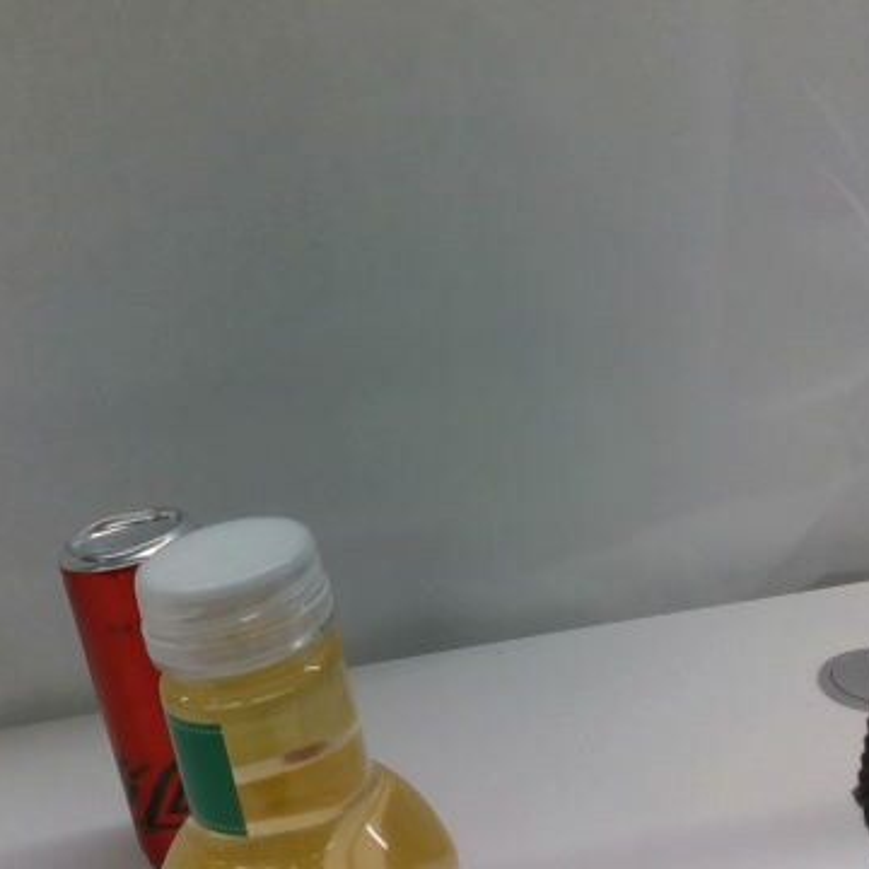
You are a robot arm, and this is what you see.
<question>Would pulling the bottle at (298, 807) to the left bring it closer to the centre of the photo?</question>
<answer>no</answer>
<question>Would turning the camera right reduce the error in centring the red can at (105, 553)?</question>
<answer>no</answer>
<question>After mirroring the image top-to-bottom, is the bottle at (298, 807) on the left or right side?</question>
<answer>left</answer>
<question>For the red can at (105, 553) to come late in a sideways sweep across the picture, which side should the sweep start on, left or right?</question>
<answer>right</answer>
